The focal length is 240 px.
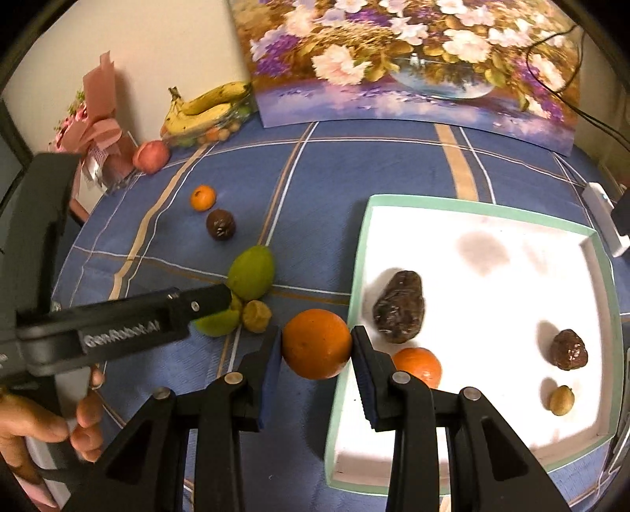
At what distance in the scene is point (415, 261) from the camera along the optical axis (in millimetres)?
191

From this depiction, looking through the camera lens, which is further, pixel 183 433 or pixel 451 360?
pixel 451 360

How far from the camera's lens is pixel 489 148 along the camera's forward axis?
241 millimetres

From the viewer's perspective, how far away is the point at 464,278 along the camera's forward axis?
0.174 meters

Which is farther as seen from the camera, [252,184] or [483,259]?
[252,184]

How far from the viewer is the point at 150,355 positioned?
203mm

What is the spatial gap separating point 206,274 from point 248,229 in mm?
66

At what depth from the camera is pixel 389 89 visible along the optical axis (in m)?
0.272

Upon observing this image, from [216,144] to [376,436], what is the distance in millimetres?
490

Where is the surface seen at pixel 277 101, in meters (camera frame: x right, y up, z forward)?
(-0.060, 0.281, 0.327)

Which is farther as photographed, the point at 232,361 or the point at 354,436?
the point at 232,361

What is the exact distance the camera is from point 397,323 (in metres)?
0.144

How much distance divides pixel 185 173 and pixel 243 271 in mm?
289

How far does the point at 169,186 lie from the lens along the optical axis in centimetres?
35.0

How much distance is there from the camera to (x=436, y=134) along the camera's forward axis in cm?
27.1

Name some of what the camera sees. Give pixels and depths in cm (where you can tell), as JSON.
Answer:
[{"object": "white tray", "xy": [359, 269], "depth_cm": 17.4}, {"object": "dark wrinkled fruit", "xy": [400, 306], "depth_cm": 14.6}, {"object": "bouquet", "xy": [92, 130]}, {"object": "small dark fruit", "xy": [568, 349]}]

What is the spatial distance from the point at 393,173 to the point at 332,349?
0.702 feet

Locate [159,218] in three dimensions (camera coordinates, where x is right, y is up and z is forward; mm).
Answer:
(-236, 78, 308)
